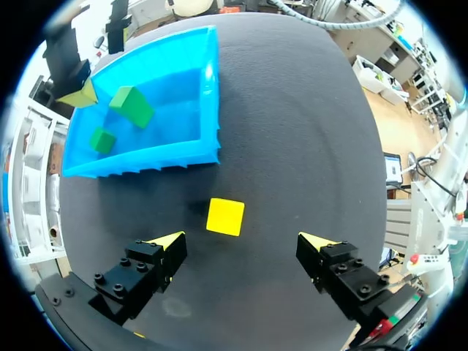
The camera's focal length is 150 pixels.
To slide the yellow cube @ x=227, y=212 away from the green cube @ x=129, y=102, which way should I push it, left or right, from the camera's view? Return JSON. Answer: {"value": "right"}
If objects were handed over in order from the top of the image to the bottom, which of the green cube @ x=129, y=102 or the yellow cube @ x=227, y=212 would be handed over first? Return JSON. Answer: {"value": "the green cube"}
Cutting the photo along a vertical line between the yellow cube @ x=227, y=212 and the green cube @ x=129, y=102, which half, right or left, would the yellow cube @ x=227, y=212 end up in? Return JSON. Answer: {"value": "right"}
